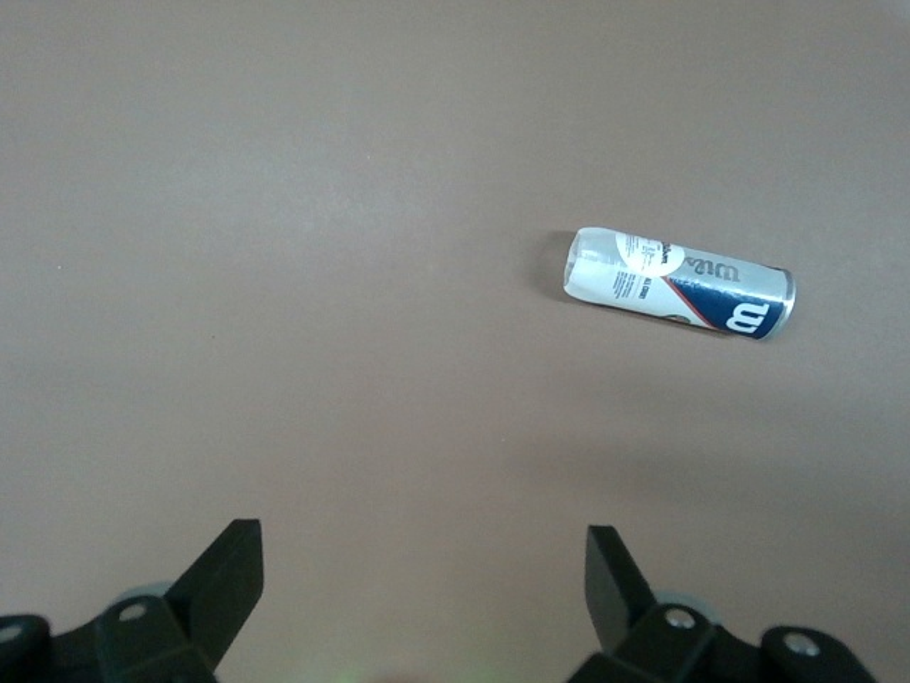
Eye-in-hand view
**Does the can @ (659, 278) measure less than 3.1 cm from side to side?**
No

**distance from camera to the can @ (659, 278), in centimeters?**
53.1 cm

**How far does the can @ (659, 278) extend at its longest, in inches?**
8.7 in

